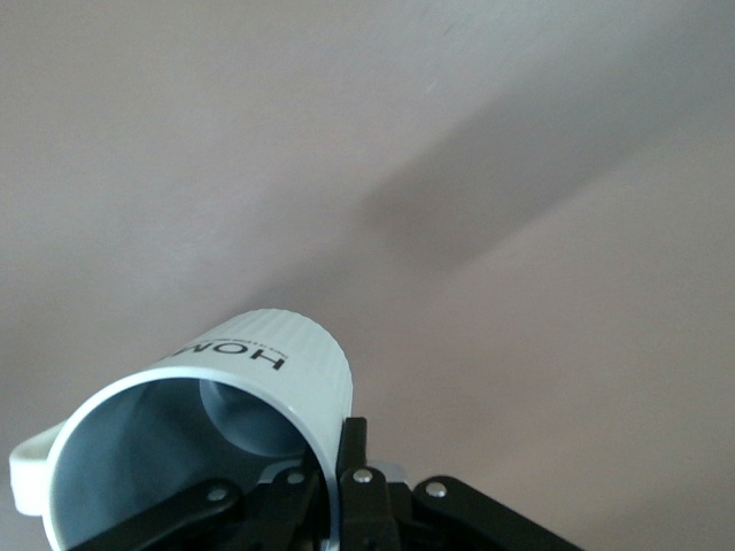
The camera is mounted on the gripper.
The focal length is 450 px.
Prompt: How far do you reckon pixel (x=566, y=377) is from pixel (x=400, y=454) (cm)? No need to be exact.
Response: 17 cm.

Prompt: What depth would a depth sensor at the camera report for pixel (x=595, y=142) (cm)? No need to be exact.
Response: 30 cm.

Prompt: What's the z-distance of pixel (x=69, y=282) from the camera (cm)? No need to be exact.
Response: 37 cm.

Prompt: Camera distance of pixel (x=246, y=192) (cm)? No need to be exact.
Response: 34 cm.

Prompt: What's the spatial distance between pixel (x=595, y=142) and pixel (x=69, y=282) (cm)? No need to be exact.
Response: 43 cm.

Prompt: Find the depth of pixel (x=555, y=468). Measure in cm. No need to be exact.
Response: 41 cm.

